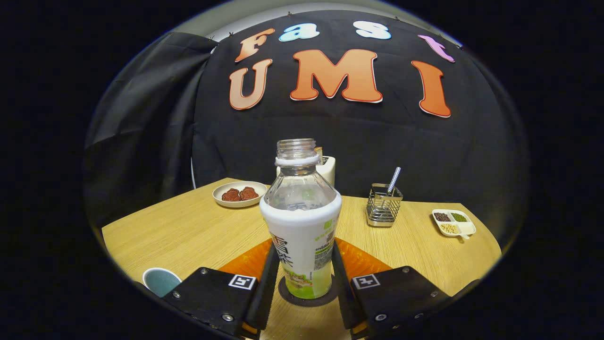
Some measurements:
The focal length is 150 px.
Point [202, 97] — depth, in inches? Around 28.3 inches.
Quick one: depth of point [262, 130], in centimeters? Around 60.9 centimeters.
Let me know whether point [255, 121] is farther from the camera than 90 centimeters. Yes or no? No.
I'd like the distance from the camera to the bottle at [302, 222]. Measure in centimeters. Around 8.4 centimeters.
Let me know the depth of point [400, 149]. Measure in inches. Around 17.0 inches.
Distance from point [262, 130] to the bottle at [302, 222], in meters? Around 0.610 meters.
